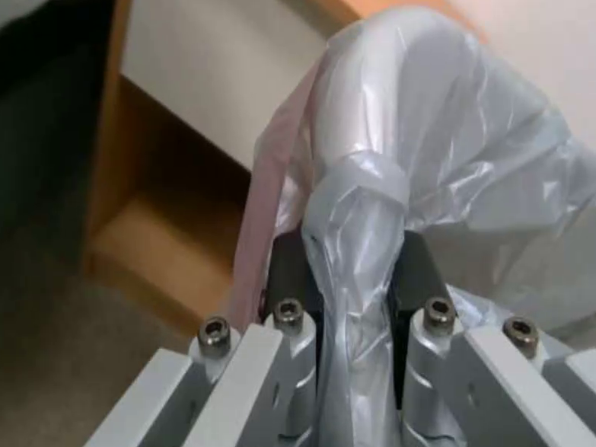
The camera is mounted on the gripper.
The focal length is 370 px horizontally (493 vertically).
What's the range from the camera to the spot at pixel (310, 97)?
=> The spot at pixel (310, 97) has a depth from the camera of 130mm.
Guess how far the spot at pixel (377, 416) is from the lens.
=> From the viewpoint of this photo, the spot at pixel (377, 416) is 94mm away.
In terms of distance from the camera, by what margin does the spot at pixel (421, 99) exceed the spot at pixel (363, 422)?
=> The offset in depth of the spot at pixel (421, 99) relative to the spot at pixel (363, 422) is 35mm.
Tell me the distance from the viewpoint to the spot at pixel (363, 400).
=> Looking through the camera, the spot at pixel (363, 400) is about 95mm away.
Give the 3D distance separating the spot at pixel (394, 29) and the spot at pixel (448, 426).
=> distance from the spot at pixel (394, 29) to the spot at pixel (448, 426) is roughly 89mm
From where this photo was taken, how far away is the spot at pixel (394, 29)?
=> The range from the camera to the spot at pixel (394, 29) is 118mm.
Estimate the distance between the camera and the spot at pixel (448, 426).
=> Seen from the camera, the spot at pixel (448, 426) lies at a depth of 92mm.
